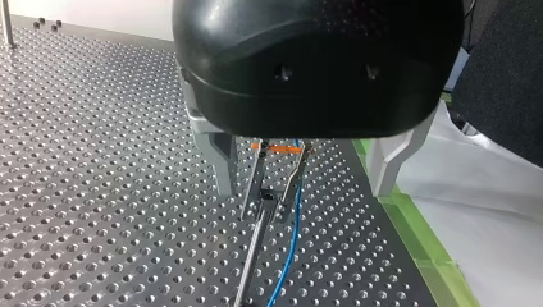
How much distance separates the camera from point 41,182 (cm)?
about 39.3 cm

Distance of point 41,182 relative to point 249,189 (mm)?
about 265 mm

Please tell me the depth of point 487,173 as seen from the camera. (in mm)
about 664 mm

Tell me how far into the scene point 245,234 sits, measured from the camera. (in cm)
about 39.5 cm

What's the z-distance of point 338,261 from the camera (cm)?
about 39.3 cm

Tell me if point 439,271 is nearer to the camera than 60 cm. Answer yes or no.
yes

